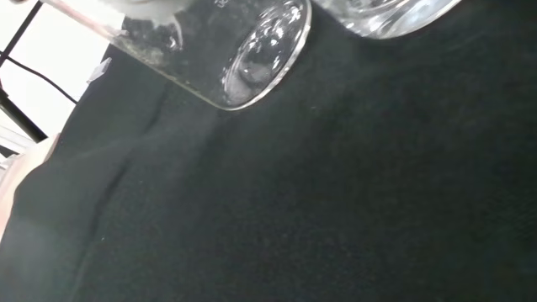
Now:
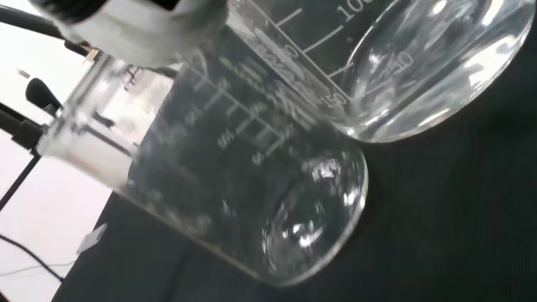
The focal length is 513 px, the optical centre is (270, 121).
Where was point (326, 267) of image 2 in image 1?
[267, 94]
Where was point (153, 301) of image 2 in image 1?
[143, 122]
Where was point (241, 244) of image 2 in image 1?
[199, 74]
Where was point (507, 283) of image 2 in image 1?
[380, 107]
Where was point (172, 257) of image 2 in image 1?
[160, 87]
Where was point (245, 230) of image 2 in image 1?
[202, 64]
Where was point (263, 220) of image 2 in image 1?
[220, 56]
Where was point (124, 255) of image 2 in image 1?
[124, 85]
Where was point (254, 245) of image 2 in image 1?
[211, 76]
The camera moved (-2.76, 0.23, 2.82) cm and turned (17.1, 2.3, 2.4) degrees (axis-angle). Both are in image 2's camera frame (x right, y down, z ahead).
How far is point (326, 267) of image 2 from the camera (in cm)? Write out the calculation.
In image 1: (267, 94)
Lens distortion: small
Corrected for the turn = (267, 94) rotated by (-17.1, -2.3, -2.4) degrees = (248, 250)
Disparity in x = 248 − 326 = -78 px
Pixels from centre = 248 − 270 = -22 px
Depth = (focal length × move right − pixels from centre × move ahead) / disparity = (513 × (-2.76) − (-22) × 2.82) / (-78) = (-1415.88 − (-62.04)) / (-78) = -1353.84 / (-78) = 17.4 cm
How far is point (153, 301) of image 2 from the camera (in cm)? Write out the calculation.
In image 1: (143, 122)
Lens distortion: small
Corrected for the turn = (143, 122) rotated by (-17.1, -2.3, -2.4) degrees = (117, 287)
Disparity in x = 117 − 153 = -36 px
Pixels from centre = 117 − 270 = -153 px
Depth = (focal length × move right − pixels from centre × move ahead) / disparity = (513 × (-2.76) − (-153) × 2.82) / (-36) = (-1415.88 − (-431.46)) / (-36) = -984.42 / (-36) = 27.3 cm
